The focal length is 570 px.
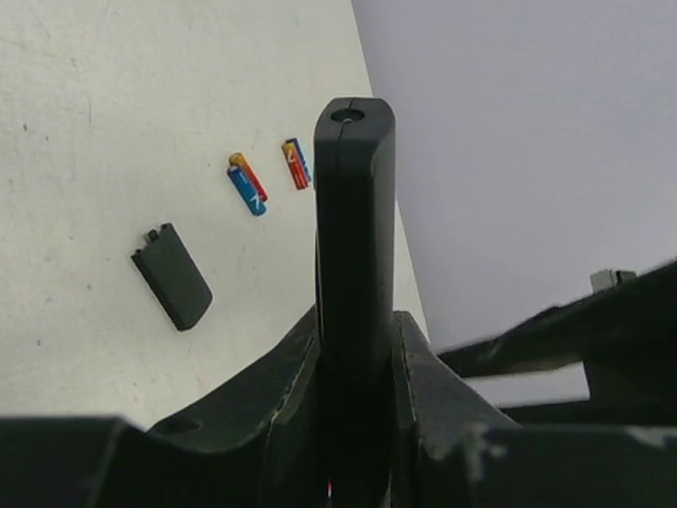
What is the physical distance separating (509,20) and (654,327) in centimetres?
73.7

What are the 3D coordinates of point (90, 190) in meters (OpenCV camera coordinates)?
(-0.128, -0.033, 0.303)

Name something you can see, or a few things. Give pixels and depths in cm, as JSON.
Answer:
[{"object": "slim matte-black remote control", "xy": [353, 212], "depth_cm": 8.6}, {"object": "black back cover", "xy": [172, 277], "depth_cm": 33.8}]

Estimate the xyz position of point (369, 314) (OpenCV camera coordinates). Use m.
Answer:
(0.005, 0.010, 0.095)

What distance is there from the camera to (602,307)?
0.498ft

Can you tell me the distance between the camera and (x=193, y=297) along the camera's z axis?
350 mm

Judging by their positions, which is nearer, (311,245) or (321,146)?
(321,146)

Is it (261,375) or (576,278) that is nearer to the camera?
(261,375)

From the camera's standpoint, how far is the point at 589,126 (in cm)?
75.1

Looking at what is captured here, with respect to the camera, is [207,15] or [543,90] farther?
[543,90]

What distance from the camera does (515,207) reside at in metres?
0.796

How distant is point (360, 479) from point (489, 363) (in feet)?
0.197

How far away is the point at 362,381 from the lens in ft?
0.335

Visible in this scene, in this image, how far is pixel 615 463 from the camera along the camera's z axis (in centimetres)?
3.1

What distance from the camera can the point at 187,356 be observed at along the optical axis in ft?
1.126

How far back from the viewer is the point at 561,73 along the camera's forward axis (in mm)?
758

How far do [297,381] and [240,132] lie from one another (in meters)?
0.389

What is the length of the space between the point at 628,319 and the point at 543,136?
2.241 ft
